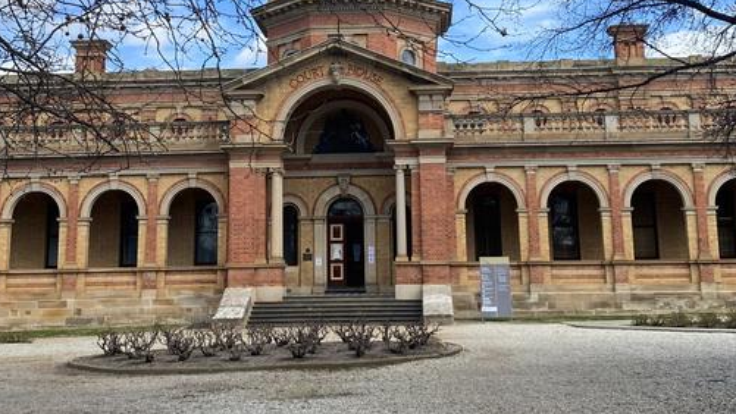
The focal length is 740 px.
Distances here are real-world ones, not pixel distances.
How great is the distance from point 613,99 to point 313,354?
2268cm

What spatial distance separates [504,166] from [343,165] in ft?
20.0

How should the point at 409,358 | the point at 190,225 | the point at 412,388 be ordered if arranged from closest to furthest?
the point at 412,388 < the point at 409,358 < the point at 190,225

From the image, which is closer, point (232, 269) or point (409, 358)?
point (409, 358)

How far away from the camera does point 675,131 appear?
86.6 ft

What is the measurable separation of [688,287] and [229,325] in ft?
51.5

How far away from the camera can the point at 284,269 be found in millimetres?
25280

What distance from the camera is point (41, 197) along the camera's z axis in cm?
2859

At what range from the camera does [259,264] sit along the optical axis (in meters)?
24.6

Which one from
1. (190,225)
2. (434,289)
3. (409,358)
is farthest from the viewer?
(190,225)

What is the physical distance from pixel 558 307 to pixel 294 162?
11016mm

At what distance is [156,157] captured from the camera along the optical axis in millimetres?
26202

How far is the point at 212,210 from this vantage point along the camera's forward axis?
94.4ft

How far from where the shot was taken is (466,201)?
28202 mm

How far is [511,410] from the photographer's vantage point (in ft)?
27.7

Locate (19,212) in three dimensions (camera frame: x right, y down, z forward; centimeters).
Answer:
(-1377, 20, 2867)

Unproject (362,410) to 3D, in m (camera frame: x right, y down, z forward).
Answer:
(-0.07, 2.37, 8.58)

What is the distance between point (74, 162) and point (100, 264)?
180 inches

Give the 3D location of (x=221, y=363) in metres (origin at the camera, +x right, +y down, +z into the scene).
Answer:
(-2.55, 2.72, 12.73)

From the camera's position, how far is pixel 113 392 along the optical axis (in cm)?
1022

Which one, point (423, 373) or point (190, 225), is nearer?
point (423, 373)

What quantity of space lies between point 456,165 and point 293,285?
25.0 feet

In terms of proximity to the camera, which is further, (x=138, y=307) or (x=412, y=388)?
(x=138, y=307)
